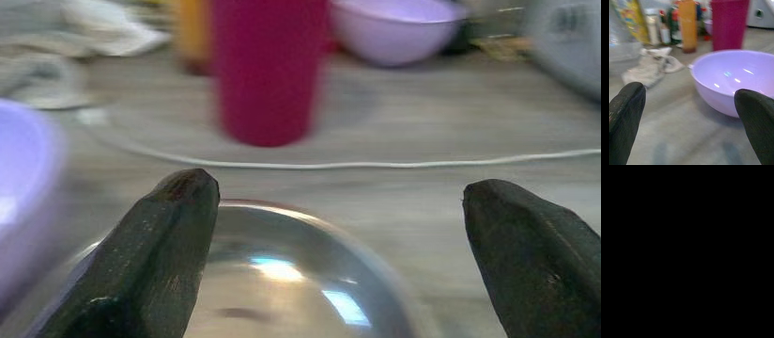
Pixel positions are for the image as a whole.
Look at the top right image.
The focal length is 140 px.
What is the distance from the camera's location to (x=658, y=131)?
0.188 metres

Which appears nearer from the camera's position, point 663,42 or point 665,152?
point 665,152

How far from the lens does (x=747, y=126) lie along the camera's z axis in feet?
0.291

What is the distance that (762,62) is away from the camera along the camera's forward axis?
241 mm

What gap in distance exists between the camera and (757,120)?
7.6 cm

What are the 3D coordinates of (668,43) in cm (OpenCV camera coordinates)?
(-9.0, -15.5, 54.7)

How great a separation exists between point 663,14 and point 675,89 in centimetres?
35.3

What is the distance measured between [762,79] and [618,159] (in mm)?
235

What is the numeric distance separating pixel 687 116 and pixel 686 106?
0.084ft

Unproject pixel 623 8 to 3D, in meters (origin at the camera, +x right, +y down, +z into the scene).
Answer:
(-0.230, -0.251, 0.448)

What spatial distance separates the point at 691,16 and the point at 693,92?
25.5cm

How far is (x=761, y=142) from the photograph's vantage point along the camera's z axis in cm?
7.5

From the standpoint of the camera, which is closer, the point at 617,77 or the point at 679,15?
the point at 617,77

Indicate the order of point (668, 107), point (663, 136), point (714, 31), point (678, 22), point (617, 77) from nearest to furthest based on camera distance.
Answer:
point (663, 136)
point (668, 107)
point (617, 77)
point (714, 31)
point (678, 22)

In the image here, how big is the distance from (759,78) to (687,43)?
0.264 m

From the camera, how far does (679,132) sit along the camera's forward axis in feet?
0.609

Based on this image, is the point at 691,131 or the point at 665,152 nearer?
the point at 665,152

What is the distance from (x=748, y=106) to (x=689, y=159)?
105 millimetres

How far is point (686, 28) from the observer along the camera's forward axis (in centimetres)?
41.8

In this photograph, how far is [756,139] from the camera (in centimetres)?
7.9

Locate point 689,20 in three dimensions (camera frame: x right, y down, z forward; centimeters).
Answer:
(-0.6, -18.3, 41.0)

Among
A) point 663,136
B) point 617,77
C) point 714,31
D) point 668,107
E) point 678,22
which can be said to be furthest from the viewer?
point 678,22

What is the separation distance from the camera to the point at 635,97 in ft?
0.251
